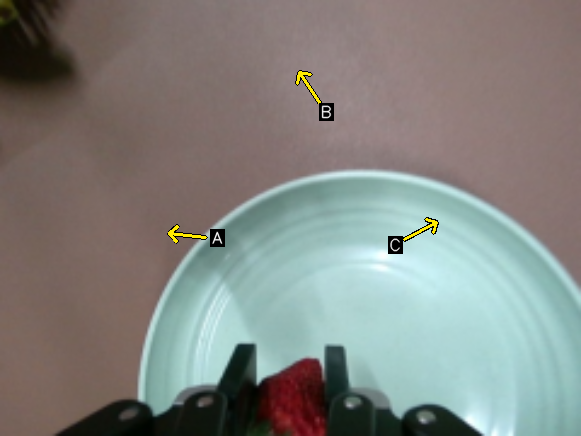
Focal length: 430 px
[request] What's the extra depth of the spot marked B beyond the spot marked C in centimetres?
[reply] Approximately 3.3 cm.
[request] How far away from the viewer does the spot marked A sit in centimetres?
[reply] I'd estimate 22.9 cm.
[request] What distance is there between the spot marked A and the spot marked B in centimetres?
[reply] It's about 10.7 cm.
